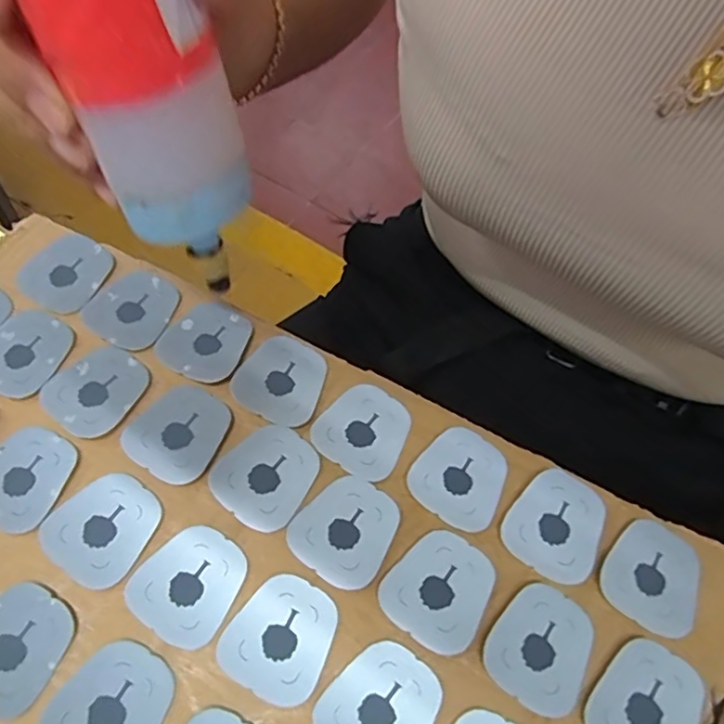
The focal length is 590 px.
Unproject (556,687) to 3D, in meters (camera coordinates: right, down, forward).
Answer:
(0.063, 0.106, 0.182)

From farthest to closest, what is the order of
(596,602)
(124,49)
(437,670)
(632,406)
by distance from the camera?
(632,406) > (596,602) > (437,670) > (124,49)

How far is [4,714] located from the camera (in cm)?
15.7

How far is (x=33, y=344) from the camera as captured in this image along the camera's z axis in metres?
0.233

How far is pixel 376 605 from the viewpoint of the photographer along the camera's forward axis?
0.189 m

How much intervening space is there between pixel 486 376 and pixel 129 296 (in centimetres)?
19.2

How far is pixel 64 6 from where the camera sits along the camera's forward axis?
0.152m

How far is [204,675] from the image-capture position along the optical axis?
17.2 centimetres

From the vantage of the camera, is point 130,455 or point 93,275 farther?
point 93,275

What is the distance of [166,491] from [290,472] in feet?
0.151

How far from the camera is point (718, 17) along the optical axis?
7.14 inches

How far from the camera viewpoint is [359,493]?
0.695 feet

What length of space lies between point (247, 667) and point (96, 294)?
16.7cm

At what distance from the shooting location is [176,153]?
183 mm

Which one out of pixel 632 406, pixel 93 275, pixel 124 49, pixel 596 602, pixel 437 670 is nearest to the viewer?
pixel 124 49

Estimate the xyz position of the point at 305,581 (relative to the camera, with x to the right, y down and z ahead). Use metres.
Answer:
(-0.020, 0.076, 0.191)

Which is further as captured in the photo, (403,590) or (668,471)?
(668,471)

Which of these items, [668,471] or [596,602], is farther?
[668,471]

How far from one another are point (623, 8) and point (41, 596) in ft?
0.827

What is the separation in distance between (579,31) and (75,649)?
0.818 feet

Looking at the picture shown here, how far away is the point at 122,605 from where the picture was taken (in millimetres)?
181

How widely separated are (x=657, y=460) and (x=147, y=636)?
28.7 cm

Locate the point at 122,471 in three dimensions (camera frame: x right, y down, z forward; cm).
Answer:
(-8.9, 4.1, 20.5)
